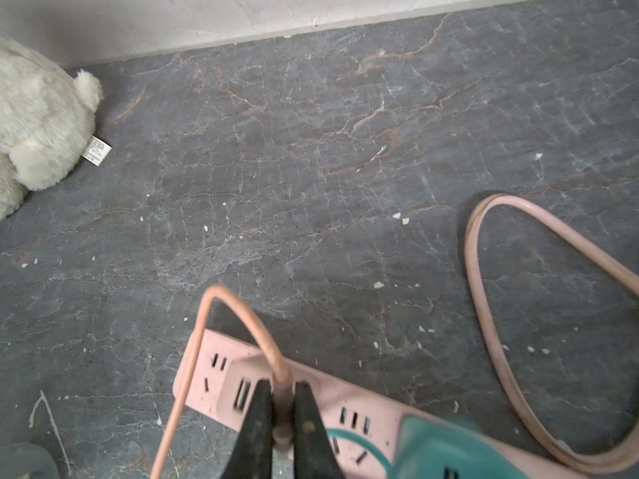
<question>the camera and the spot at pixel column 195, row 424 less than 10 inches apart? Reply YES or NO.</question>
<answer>YES</answer>
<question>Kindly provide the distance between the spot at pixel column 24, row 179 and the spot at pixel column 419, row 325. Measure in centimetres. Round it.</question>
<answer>About 41 centimetres</answer>
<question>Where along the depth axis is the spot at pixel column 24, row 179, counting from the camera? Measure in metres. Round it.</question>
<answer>About 0.25 metres</answer>
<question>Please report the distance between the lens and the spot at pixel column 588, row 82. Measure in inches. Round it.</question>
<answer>About 10 inches</answer>
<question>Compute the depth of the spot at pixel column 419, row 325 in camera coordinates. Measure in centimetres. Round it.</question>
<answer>About 19 centimetres</answer>
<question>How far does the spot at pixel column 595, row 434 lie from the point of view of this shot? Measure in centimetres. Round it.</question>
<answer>About 17 centimetres</answer>
